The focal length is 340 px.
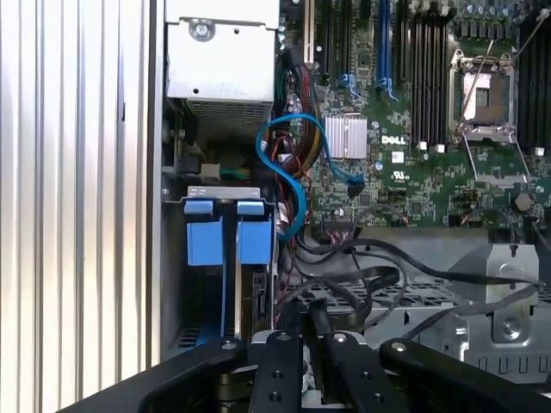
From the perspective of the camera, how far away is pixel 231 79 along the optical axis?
0.652ft

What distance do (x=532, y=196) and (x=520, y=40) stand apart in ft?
0.569

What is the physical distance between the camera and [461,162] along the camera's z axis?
37.3 centimetres

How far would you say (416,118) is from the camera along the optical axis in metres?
0.361

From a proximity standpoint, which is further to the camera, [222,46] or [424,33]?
[424,33]

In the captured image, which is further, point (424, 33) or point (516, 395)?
point (424, 33)

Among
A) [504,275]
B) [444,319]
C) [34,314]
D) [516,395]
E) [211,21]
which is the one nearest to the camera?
[516,395]

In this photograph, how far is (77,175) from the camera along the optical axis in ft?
1.120

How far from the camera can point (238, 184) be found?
0.285 metres

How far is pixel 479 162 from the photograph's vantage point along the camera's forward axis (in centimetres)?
37.6

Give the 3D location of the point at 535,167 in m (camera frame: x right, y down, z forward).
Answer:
(0.292, -0.049, 0.377)

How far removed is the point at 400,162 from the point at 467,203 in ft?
0.295

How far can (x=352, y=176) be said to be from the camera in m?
0.355

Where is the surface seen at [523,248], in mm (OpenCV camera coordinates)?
(216, 32, 292)

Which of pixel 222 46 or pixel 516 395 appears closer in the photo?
pixel 516 395

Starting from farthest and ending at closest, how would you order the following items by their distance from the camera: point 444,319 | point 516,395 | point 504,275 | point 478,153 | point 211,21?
point 478,153 → point 504,275 → point 444,319 → point 211,21 → point 516,395

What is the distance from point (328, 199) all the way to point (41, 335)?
1.053 feet

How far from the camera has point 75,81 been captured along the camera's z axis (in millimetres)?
340

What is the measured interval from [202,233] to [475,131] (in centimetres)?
32.2

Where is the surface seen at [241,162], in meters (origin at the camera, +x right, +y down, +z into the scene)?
(-0.033, -0.049, 0.340)

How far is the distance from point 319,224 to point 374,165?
0.084m

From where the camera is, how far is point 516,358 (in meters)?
0.294

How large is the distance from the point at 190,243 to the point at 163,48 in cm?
11.4
